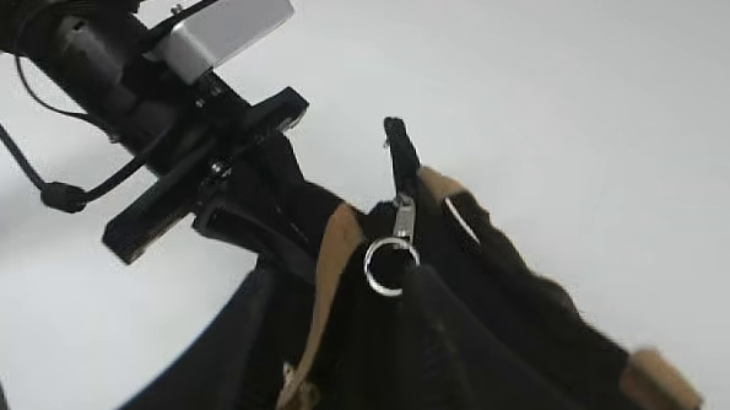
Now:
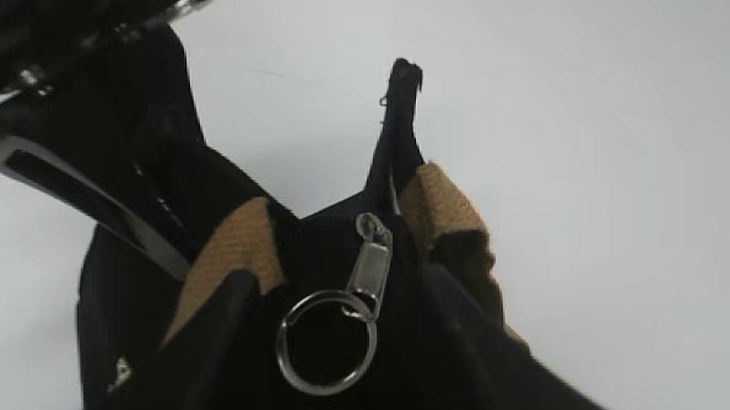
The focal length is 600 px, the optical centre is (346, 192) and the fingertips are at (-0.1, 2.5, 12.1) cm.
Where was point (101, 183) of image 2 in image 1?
[262, 220]
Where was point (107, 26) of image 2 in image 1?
[249, 137]
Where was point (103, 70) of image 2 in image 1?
[253, 158]
